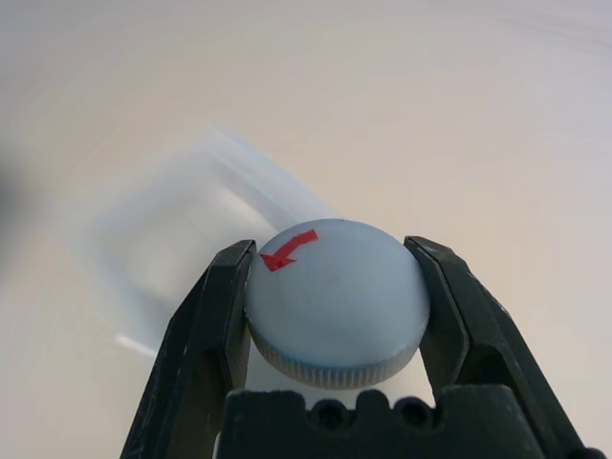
Q: Determine the physical width of the cap at (337, 301).
A: 4.8 centimetres
